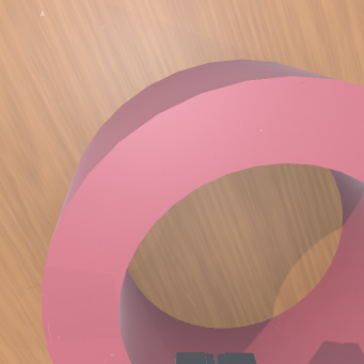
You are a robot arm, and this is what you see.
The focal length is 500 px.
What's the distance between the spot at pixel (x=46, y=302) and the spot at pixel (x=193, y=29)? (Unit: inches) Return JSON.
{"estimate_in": 3.4}

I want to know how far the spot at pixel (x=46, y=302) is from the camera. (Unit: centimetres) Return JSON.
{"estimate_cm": 11.6}

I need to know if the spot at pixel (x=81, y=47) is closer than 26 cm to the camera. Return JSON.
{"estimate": true}

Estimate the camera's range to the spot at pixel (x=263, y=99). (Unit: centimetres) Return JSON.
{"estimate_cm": 10.7}

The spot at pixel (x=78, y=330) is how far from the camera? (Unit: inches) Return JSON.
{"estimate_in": 4.7}

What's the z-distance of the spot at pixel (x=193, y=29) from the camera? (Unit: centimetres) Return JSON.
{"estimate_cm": 14.7}

